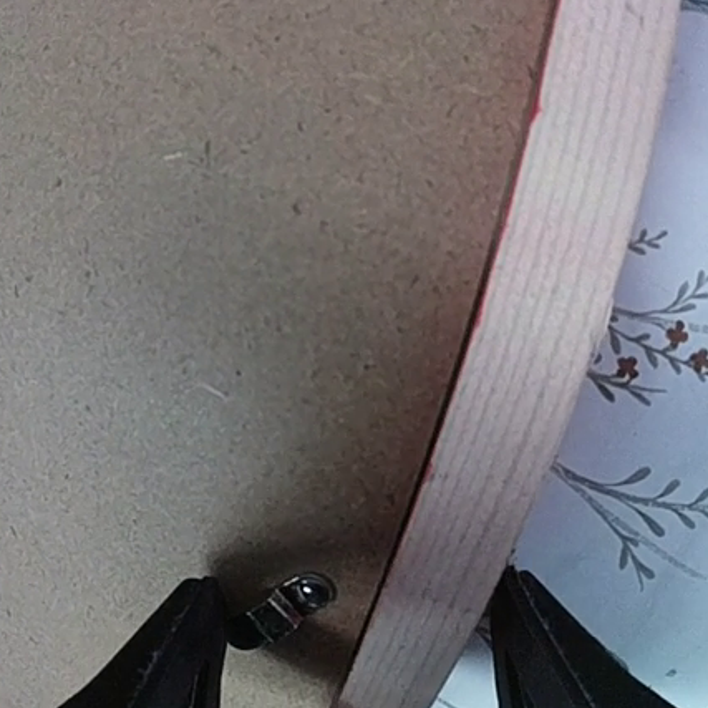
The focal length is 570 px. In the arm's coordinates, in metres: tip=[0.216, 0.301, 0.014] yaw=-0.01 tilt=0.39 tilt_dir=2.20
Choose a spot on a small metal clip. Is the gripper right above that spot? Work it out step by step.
Small metal clip: at (304, 592)
Where the gripper would land: (357, 605)
Gap right in the image ≈ -0.009 m
Gap up in the image ≈ 0.003 m
Image right, in the arm's axes = (cos(yaw), sin(yaw)) = (cos(-0.01), sin(-0.01)) = (1.000, -0.010)
Image up, in the arm's axes = (-sin(yaw), cos(yaw)) = (0.010, 1.000)
Move = gap right × image right + gap up × image up = -0.009 × (1.000, -0.010) + 0.003 × (0.010, 1.000) = (-0.009, 0.003) m
Goal = tip + move = (0.216, 0.301) + (-0.009, 0.003) = (0.207, 0.304) m
Length of the move = √((-0.009)² + 0.003²) = 0.009 m
Lined up (within 0.02 m)? 0.009 < 0.02, so yes
